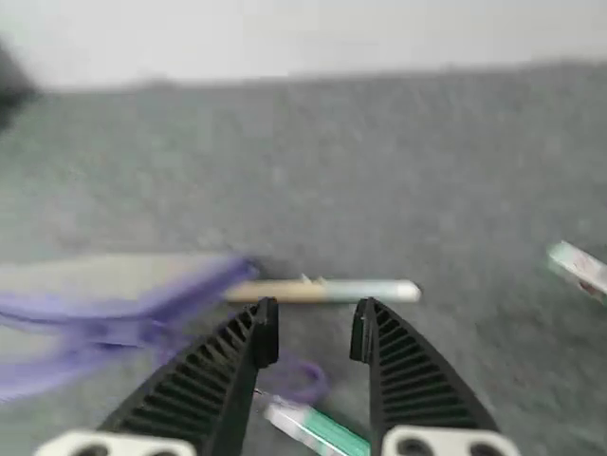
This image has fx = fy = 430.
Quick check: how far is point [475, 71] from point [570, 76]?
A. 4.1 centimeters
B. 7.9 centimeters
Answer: B. 7.9 centimeters
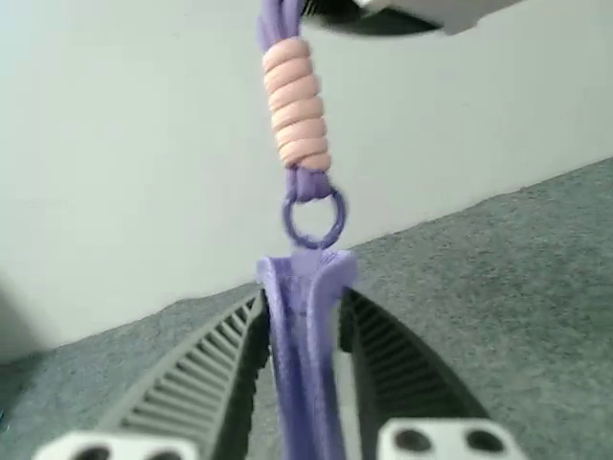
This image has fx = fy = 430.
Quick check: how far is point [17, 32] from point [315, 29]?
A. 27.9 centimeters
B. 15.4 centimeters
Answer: A. 27.9 centimeters
